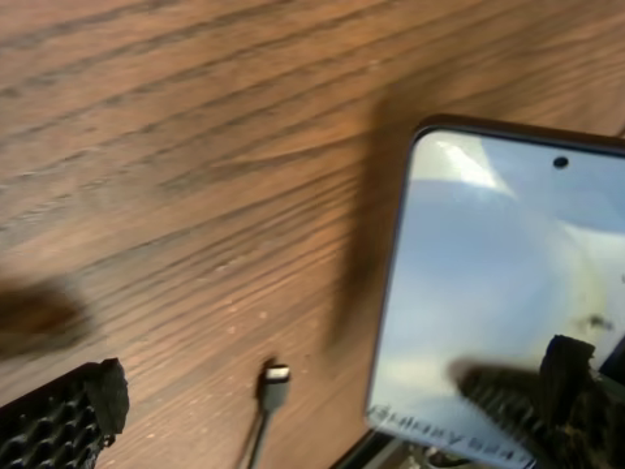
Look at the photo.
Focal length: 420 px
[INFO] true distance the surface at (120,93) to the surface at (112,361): 0.053 m
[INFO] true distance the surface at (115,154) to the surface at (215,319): 0.067 m
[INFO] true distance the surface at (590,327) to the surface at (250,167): 0.117 m
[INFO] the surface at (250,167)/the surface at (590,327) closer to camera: the surface at (250,167)
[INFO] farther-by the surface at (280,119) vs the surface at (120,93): 0.027 m
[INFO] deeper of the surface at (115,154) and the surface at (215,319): the surface at (215,319)
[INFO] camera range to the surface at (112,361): 0.087 m
